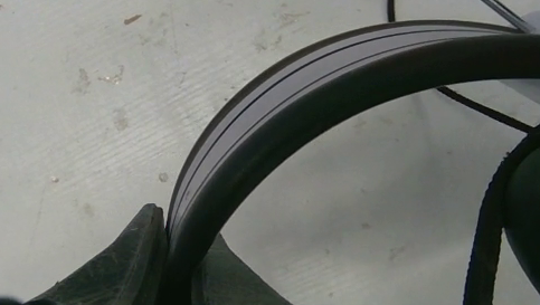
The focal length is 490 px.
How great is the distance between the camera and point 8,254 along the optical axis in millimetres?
324

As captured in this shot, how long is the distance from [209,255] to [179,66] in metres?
0.24

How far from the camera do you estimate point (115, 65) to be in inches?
12.73

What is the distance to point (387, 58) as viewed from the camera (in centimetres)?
8.8

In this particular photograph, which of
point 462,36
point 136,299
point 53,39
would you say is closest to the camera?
point 136,299

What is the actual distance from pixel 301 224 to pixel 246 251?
0.137ft

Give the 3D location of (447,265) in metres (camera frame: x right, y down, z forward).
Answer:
(0.115, 0.075, 0.337)

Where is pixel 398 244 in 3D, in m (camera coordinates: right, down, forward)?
(0.084, 0.061, 0.336)

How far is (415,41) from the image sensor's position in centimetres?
9.9

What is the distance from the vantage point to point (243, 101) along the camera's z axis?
11.2cm

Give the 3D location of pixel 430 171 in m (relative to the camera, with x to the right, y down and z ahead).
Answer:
(0.104, 0.013, 0.335)

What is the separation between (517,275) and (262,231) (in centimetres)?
16.7

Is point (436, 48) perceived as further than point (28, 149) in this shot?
No

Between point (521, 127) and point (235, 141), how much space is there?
0.29 metres

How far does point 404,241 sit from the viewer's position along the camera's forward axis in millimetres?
336

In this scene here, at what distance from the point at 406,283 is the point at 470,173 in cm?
8.3

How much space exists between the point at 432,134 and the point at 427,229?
0.06m

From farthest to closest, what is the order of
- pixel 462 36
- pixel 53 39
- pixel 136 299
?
1. pixel 53 39
2. pixel 462 36
3. pixel 136 299

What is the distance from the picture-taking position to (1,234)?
12.72 inches

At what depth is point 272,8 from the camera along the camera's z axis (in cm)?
32.7

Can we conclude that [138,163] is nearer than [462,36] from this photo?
No

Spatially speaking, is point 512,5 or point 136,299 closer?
point 136,299

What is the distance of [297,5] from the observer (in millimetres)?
328
